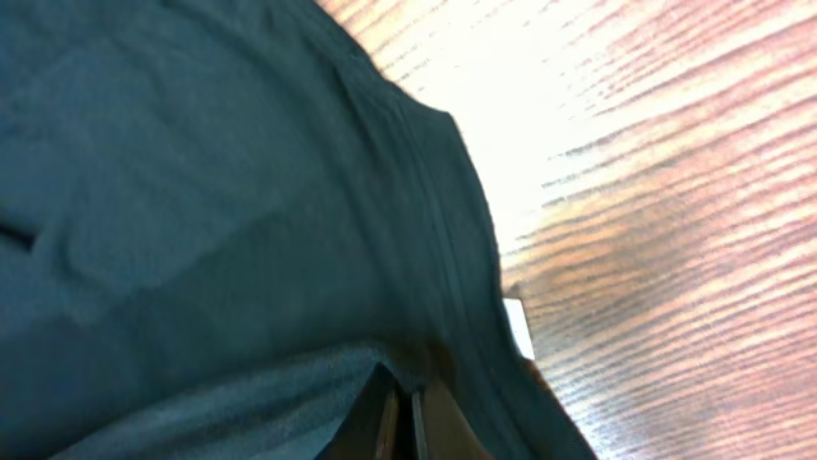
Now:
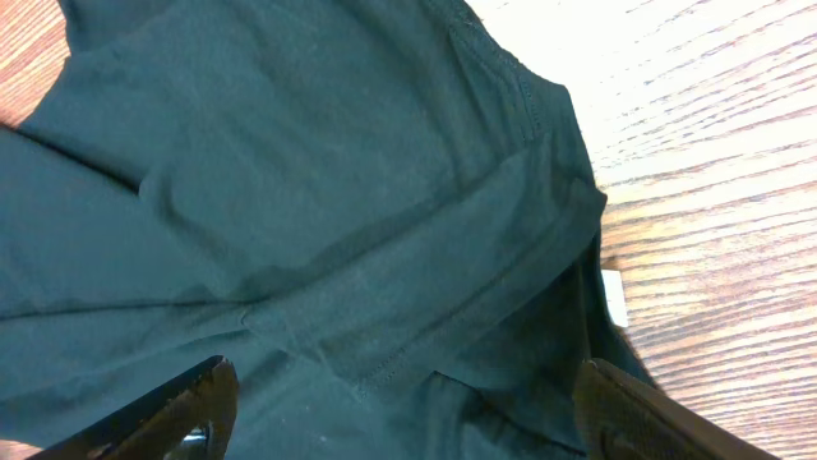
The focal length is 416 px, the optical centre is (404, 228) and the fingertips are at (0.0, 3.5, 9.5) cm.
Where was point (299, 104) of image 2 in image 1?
[195, 147]
